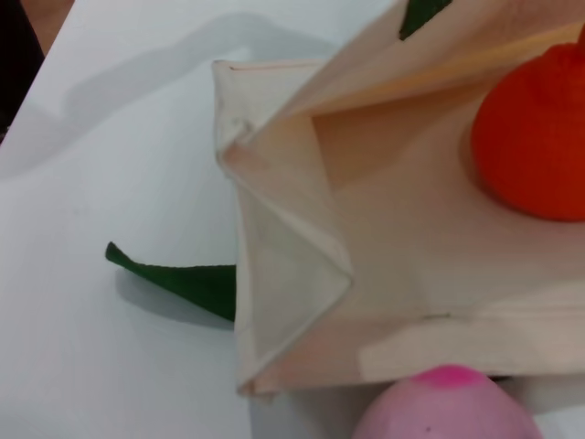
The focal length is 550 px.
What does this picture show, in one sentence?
It shows an open pale fabric-like bag or container on a white surface, with a red-orange round item inside it and a pink rounded item and a green leaf-like shape just outside.

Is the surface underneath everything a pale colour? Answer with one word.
Yes

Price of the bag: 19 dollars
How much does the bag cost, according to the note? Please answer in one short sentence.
The bag costs 19 dollars.

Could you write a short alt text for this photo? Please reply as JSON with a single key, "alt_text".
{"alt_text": "An open cream-coloured bag holding a red-orange round object, with a green leaf-like piece and a pink rounded object beside it on a white surface"}

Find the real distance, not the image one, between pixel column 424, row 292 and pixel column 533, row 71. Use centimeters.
~11.9 cm

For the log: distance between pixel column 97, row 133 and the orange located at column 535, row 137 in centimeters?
~27.5 cm

